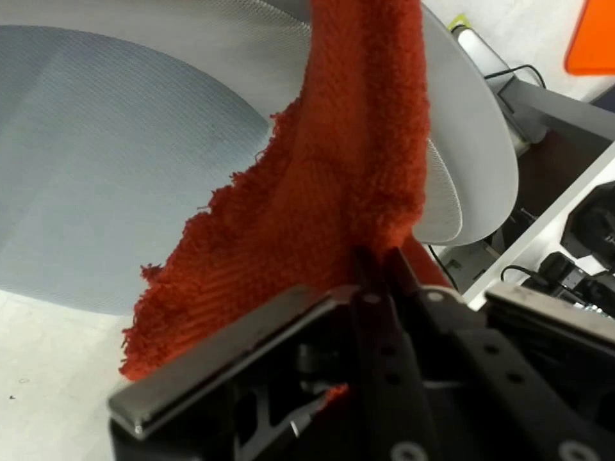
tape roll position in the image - not visible
orange towel position in the image - 337,161
